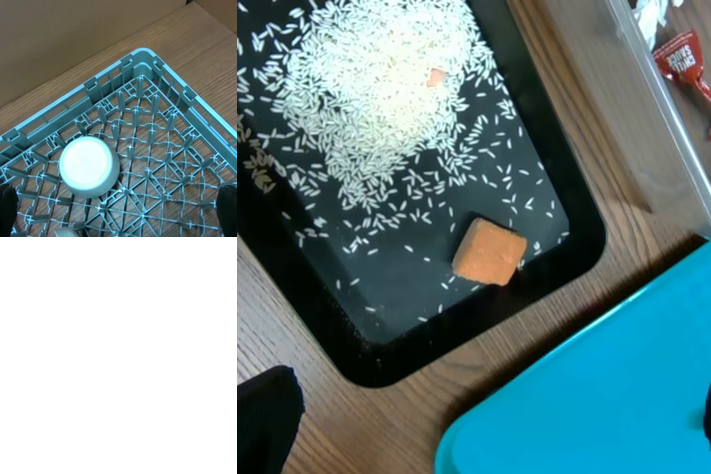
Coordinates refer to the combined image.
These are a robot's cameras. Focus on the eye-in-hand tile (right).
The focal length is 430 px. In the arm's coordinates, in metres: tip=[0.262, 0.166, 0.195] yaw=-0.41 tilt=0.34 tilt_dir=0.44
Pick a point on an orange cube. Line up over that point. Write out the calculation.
Orange cube: pixel (486, 250)
Going straight down, the gripper lands at: (434, 230)
Offset right in the image ~ 0.031 m
Offset up in the image ~ -0.011 m
Image right, in the arm's axes = (cos(yaw), sin(yaw)) = (cos(-0.41), sin(-0.41)) = (0.917, -0.399)
Image up, in the arm's axes = (-sin(yaw), cos(yaw)) = (0.399, 0.917)
Move = offset right * image right + offset up * image up = 0.031 * (0.917, -0.399) + (-0.011) * (0.399, 0.917) = (0.024, -0.022) m
Target = tip + move = (0.262, 0.166) + (0.024, -0.022) = (0.286, 0.144) m
Length of the move = sqrt(0.024**2 + (-0.022)**2) = 0.033 m
Lined up before moving (within 0.02 m)? 0.033 >= 0.02, so no
